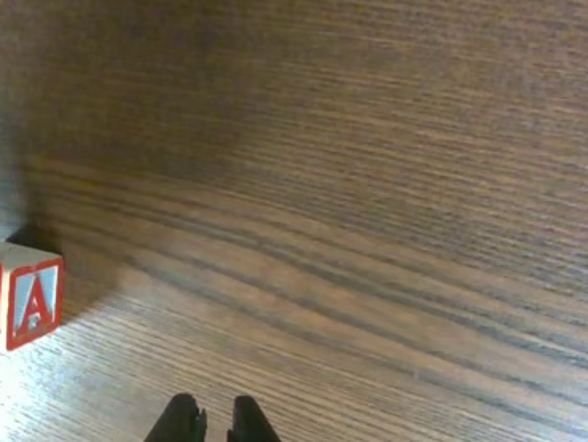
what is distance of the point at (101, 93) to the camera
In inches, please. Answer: approx. 6.9 in
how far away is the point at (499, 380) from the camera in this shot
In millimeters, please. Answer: approx. 160 mm
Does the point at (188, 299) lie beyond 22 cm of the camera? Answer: no
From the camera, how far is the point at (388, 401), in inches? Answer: approx. 6.6 in
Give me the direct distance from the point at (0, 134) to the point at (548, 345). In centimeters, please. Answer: approx. 19.9 cm
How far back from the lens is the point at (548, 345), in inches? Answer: approx. 6.2 in
